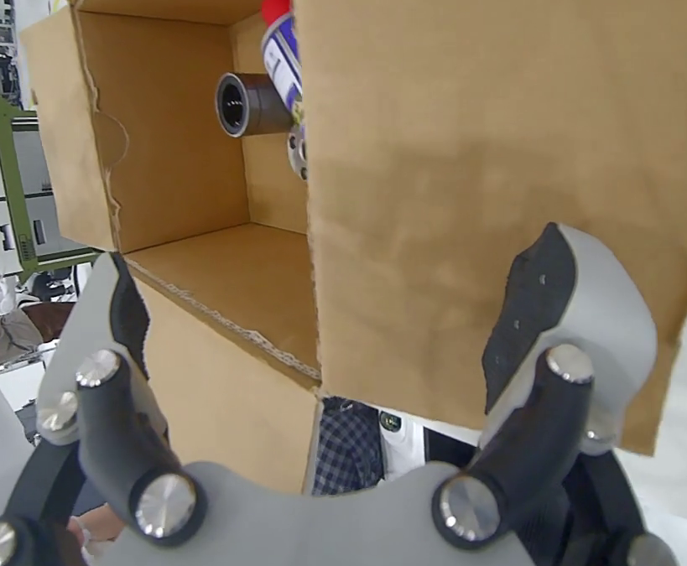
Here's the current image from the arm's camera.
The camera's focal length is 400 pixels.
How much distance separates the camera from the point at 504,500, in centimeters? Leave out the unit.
6.3
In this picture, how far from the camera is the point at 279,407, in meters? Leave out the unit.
0.201
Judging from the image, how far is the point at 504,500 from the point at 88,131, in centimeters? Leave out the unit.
41.5
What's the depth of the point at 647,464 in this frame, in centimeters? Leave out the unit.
24.8
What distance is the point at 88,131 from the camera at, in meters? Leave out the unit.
0.341
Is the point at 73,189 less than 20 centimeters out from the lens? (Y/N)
N
